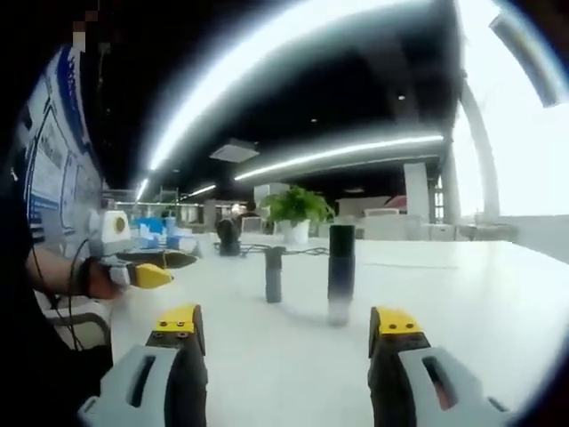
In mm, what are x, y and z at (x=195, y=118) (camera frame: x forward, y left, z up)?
(2458, 1605, 1631)

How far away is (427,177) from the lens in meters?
3.722

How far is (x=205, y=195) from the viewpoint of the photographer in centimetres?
482.1

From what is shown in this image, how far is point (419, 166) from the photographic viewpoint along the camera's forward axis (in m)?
3.737

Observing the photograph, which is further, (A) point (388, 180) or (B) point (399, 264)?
(A) point (388, 180)

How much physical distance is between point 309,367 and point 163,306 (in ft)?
0.783

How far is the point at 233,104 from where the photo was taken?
7.477ft

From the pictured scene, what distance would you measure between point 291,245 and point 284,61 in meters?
2.007

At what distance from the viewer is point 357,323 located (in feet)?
0.663

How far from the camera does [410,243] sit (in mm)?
763

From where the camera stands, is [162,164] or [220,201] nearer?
[162,164]

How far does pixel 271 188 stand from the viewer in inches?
189.93

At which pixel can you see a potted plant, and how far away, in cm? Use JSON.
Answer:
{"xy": [295, 212], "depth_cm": 93.7}

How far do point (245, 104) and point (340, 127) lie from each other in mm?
1677

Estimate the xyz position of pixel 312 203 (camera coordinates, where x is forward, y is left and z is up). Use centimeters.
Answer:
(94.8, -9.7, 7.7)

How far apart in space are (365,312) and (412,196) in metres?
4.610

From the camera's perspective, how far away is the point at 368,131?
3031mm

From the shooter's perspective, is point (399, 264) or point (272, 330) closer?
point (272, 330)
